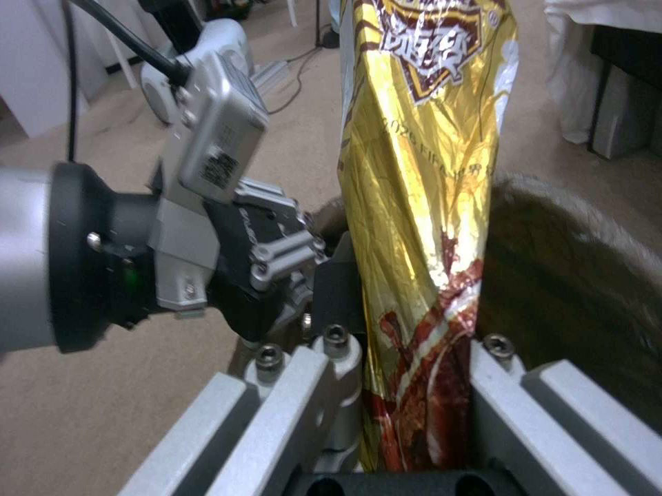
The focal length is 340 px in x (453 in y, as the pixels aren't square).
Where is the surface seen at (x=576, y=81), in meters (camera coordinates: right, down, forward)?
(0.519, -0.265, 0.704)

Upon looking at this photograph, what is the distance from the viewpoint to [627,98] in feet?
2.179

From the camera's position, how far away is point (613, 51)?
2.104ft

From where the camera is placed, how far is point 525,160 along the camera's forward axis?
0.809 meters

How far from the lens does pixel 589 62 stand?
686 millimetres

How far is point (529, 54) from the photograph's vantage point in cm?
108.6

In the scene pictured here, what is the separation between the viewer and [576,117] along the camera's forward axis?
748mm

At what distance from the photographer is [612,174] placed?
2.333ft

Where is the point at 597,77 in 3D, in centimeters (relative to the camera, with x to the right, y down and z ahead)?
(55.9, -26.9, 69.9)

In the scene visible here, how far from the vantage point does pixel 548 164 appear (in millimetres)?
778

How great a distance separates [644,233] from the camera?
0.613m

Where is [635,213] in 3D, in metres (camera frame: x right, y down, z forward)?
(0.587, -0.051, 0.643)
